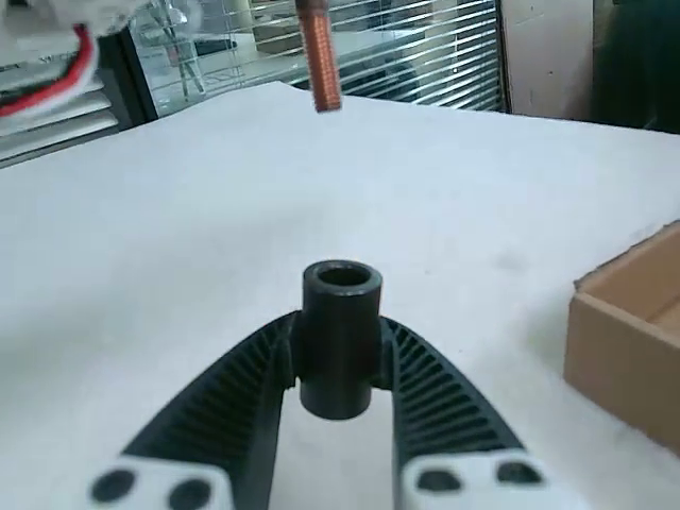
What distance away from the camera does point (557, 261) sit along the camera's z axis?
0.245 metres

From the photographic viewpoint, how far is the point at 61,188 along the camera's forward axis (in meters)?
0.428

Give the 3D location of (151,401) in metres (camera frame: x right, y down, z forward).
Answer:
(-0.082, 0.060, 0.198)

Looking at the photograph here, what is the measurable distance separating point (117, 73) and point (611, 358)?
2.054ft

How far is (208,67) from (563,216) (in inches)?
23.64

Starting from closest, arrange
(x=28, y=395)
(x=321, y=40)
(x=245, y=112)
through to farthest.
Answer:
1. (x=321, y=40)
2. (x=28, y=395)
3. (x=245, y=112)

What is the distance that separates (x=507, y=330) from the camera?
0.207 metres

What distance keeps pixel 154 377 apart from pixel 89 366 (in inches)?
1.45

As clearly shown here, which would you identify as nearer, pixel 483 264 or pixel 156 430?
pixel 156 430

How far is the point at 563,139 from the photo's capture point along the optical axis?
1.260ft

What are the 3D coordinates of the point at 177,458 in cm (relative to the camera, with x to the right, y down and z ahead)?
(-2.8, 3.3, 7.8)

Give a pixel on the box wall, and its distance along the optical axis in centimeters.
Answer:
(627, 329), 14.4 centimeters

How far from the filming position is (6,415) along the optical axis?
20.0 centimetres

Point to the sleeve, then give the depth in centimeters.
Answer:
(340,332), 10.9 centimeters

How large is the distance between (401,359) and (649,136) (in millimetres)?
356

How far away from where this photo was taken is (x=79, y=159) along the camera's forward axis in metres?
0.492

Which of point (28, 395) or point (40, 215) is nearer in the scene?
point (28, 395)

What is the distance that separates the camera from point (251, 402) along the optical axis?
9.4cm

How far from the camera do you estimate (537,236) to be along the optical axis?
0.879 ft
